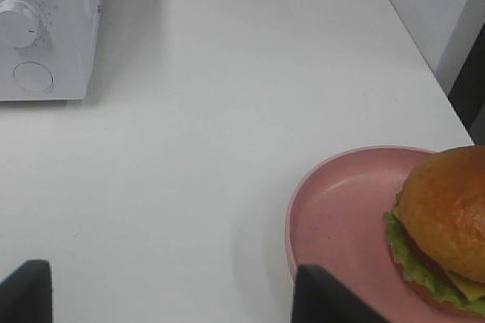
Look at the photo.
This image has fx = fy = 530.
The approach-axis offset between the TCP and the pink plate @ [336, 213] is 28.8 cm.
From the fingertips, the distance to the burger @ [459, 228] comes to 27.4 cm.
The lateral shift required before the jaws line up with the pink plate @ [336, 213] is 13.7 cm right.
